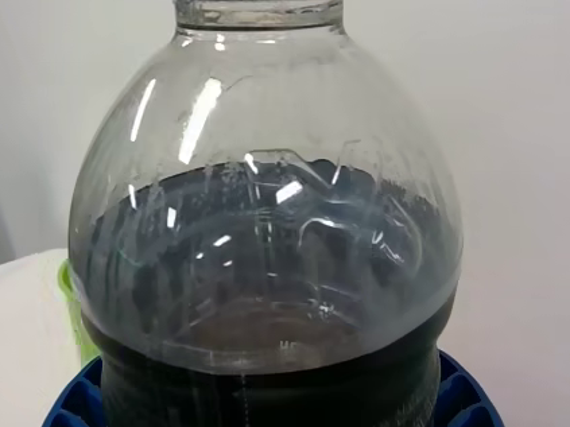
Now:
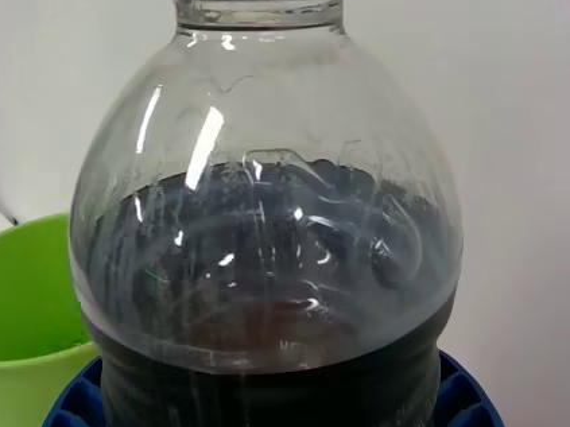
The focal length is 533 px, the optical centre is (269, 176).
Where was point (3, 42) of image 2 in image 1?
[99, 102]
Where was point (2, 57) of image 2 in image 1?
[96, 113]
